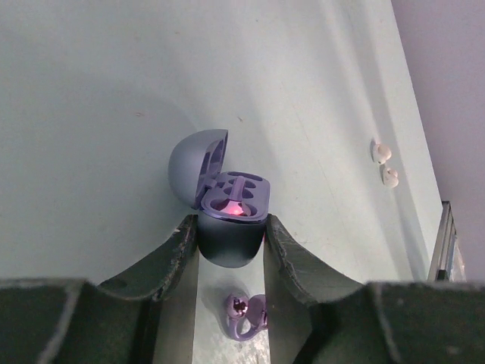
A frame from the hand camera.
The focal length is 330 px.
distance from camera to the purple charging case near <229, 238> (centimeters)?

~12.7 cm

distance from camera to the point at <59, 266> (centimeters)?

~11.3 cm

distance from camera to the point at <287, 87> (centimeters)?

~25.0 cm

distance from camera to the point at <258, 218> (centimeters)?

~12.5 cm

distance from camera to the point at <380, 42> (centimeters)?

~47.4 cm

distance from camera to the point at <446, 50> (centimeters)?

~59.2 cm

